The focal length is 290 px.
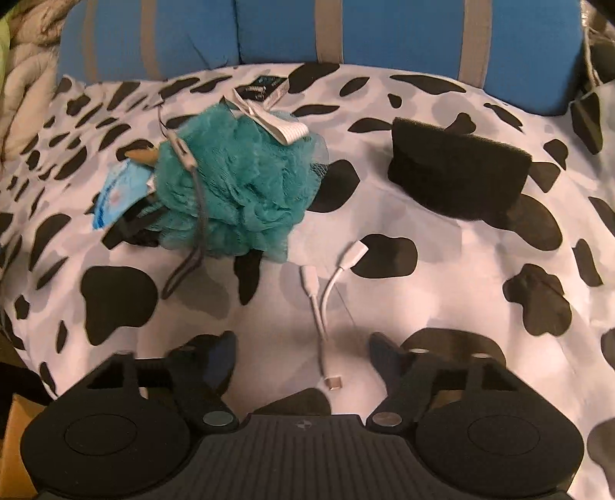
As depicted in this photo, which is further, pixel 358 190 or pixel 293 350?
pixel 358 190

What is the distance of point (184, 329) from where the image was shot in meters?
0.188

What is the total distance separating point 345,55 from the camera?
14.00 inches

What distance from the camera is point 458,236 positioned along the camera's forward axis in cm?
19.3

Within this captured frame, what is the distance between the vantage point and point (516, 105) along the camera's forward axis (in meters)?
0.294

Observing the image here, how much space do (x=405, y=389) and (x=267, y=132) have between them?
15.0 cm

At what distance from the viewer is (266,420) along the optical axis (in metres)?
0.056

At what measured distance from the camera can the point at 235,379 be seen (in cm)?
16.2

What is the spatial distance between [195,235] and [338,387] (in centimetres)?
13.3

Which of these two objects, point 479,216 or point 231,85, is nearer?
point 479,216

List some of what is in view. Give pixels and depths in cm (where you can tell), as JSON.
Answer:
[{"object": "white adapter cable", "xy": [310, 280]}, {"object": "black sponge", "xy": [457, 173], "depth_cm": 17.6}, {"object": "cow-print bed cover", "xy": [442, 292], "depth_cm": 16.7}, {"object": "teal bath pouf", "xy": [242, 185], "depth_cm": 15.7}]

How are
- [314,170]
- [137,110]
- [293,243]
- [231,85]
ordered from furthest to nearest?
[137,110], [231,85], [293,243], [314,170]

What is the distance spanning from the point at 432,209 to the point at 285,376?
0.538 feet

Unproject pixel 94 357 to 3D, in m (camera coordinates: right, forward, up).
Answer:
(-0.174, 0.183, -0.075)

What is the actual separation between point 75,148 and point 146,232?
0.428 metres

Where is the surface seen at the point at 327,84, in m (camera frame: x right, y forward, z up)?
(0.034, 0.354, 0.264)

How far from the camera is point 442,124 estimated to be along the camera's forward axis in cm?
26.5

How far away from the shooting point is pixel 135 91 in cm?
47.9
